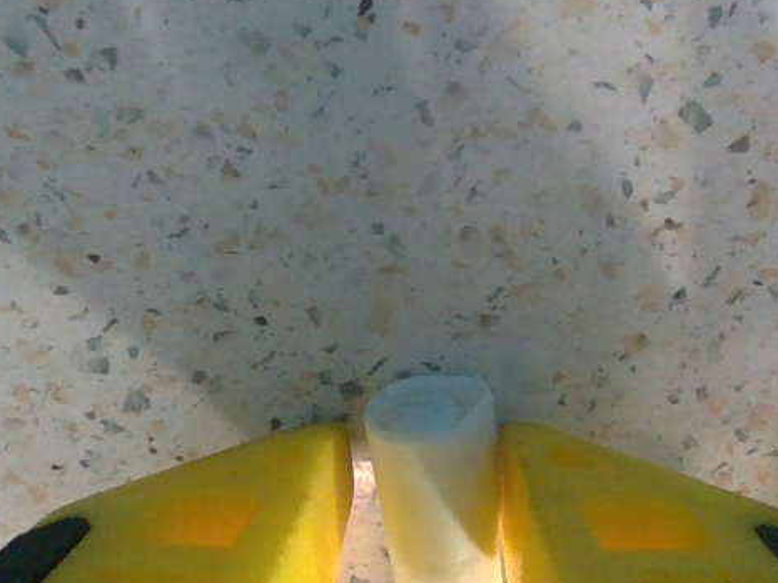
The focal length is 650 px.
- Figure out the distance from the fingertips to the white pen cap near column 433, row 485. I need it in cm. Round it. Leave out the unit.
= 1
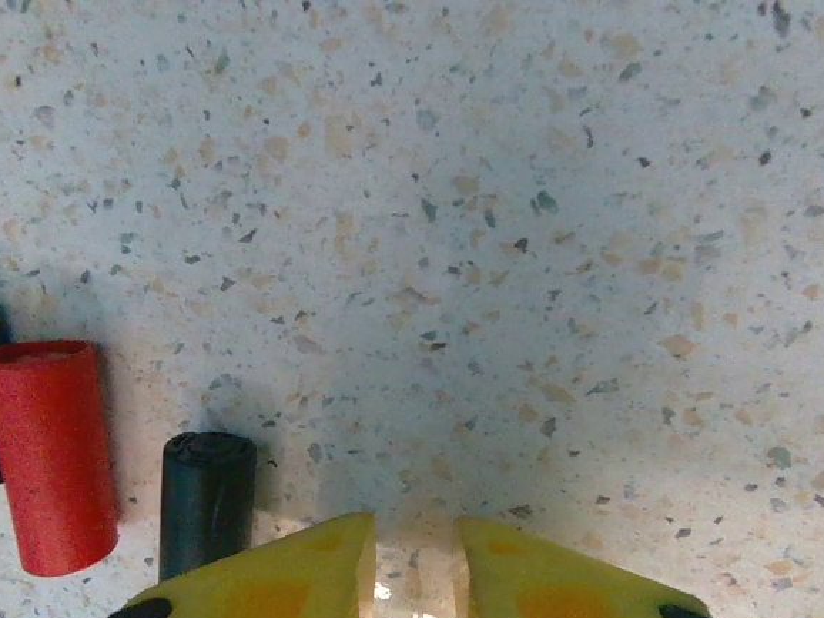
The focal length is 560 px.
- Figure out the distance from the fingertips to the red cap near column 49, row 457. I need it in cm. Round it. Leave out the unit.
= 6
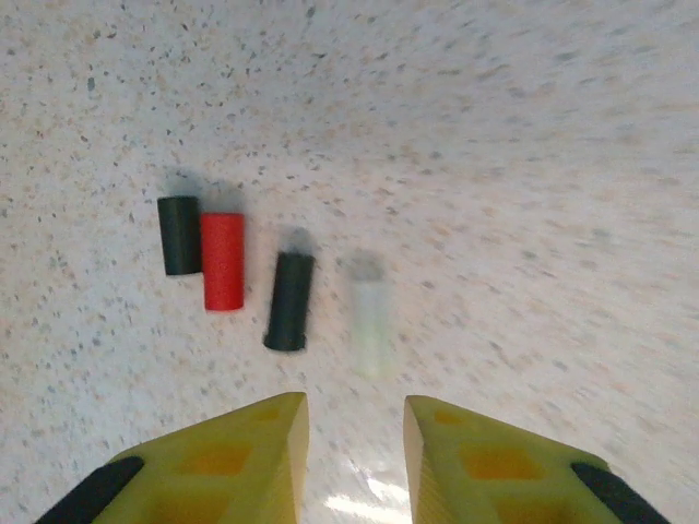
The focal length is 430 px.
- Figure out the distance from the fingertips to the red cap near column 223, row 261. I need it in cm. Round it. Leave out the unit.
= 9
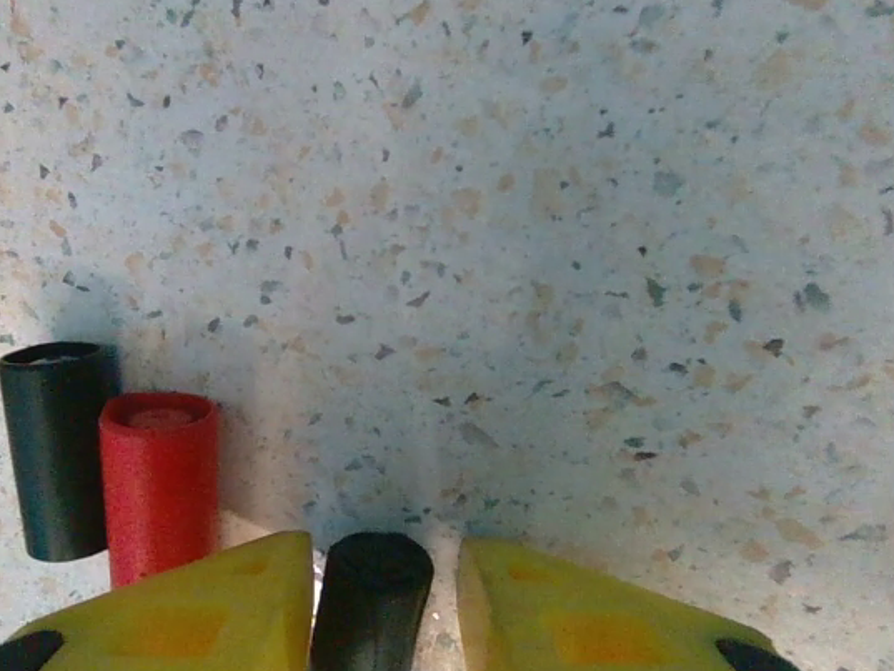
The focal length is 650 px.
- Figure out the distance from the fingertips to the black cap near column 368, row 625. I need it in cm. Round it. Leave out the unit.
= 1
